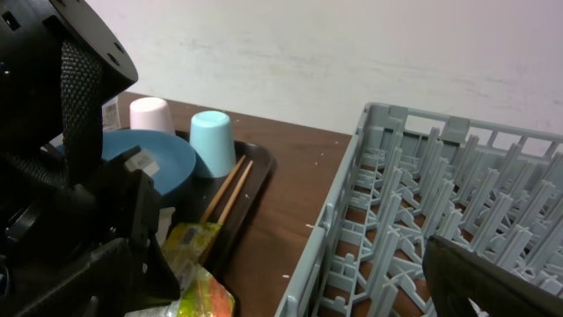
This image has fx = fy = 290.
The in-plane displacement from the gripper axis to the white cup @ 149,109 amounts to 8.0 inches left and 1.7 inches down.
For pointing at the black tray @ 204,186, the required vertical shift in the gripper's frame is down.
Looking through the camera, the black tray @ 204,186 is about 16.3 inches away.
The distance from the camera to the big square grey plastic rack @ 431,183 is 14.4 inches.
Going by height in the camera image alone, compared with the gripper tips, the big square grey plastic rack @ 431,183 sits higher.
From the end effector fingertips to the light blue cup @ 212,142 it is 13.1 inches.
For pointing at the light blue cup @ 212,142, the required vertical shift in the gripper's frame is down.
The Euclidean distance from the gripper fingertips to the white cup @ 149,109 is 16.3 inches.
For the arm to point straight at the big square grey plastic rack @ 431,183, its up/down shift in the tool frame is 4.4 inches down.
